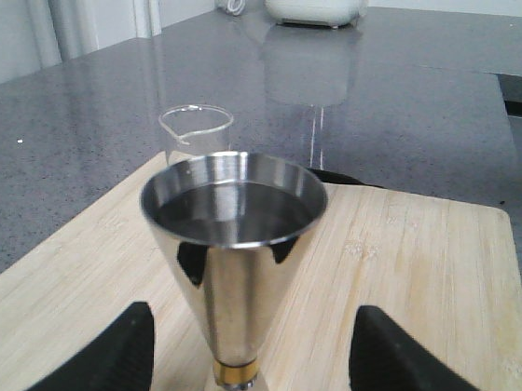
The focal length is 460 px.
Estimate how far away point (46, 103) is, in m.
0.55
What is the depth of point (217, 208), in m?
0.14
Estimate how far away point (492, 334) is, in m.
0.23
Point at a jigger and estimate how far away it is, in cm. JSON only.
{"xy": [233, 216], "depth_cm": 13.6}
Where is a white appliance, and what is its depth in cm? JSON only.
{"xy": [341, 16], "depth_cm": 93.3}
